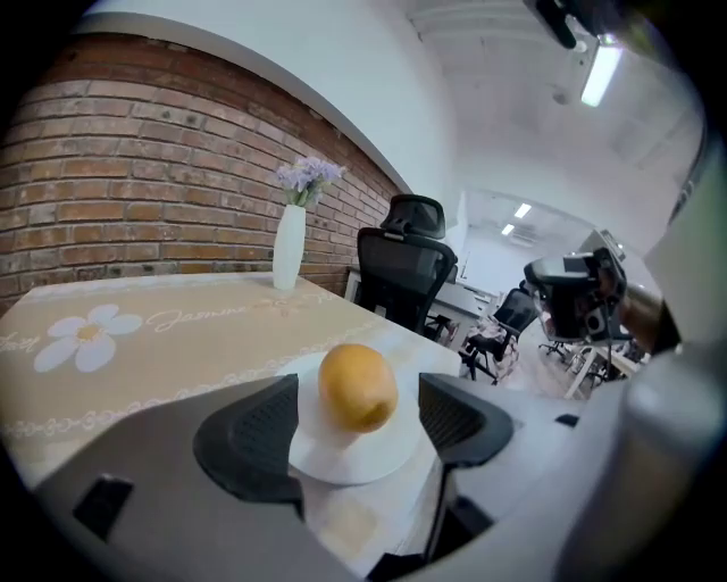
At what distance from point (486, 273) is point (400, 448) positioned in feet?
20.185

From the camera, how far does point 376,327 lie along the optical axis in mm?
355

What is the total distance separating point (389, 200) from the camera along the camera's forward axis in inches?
49.83

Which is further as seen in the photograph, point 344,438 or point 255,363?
point 255,363

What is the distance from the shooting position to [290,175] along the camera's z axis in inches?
13.00

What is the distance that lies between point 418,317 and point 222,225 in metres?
0.921

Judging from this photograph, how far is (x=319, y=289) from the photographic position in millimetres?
507

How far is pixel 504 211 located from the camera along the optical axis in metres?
3.570

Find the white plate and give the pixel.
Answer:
[340, 457]

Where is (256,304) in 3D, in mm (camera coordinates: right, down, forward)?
(-217, 25, 313)

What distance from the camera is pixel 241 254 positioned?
565mm

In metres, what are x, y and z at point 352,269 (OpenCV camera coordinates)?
(-0.073, -0.140, 1.104)

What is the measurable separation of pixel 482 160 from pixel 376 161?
6.887 ft

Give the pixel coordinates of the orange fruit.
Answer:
(357, 389)

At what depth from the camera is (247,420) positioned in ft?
0.151

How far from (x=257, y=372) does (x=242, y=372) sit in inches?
0.67

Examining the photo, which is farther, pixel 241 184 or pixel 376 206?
pixel 376 206

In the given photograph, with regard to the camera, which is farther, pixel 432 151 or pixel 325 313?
pixel 432 151

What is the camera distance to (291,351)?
218mm
